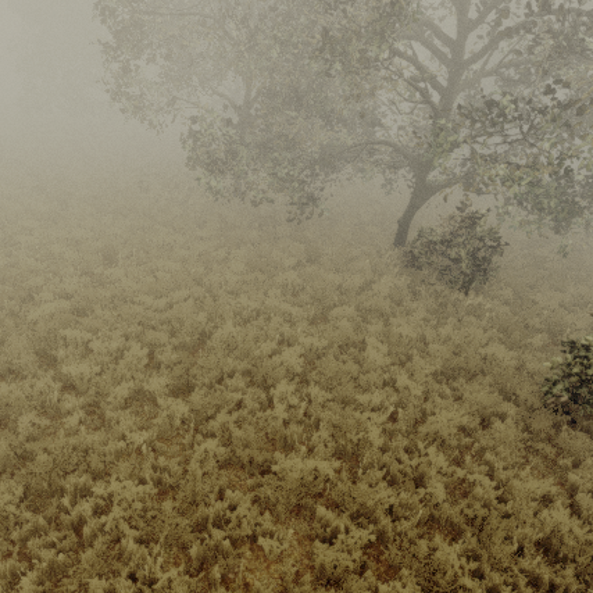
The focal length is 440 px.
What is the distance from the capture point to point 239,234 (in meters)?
16.1

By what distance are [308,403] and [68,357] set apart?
4498 mm

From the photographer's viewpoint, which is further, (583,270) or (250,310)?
(583,270)

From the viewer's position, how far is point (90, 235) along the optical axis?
14.0m

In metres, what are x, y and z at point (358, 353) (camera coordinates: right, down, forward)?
(1.31, 1.26, 9.65)

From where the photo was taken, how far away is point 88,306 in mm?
9862

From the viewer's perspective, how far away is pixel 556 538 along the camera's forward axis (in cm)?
594

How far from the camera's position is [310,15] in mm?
14100

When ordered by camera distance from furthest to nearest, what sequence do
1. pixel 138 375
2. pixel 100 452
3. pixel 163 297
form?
pixel 163 297, pixel 138 375, pixel 100 452

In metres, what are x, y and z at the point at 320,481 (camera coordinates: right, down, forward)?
(0.32, 2.60, 6.05)

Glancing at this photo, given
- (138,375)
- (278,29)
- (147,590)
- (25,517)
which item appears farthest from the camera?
(278,29)

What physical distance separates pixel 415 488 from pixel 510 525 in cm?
129

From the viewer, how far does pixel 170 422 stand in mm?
6794

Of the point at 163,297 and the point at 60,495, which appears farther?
the point at 163,297

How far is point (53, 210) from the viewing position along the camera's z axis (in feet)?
51.0

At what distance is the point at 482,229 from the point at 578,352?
6.07m

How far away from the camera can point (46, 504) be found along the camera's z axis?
524 cm

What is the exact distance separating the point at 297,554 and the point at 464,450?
3.74 meters

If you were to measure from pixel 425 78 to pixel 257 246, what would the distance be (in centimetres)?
700

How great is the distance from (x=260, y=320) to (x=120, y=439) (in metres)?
4.80

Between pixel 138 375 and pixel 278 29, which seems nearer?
pixel 138 375

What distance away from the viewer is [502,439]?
7486 mm

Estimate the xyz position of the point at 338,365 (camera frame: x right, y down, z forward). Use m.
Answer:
(0.75, 1.33, 8.31)
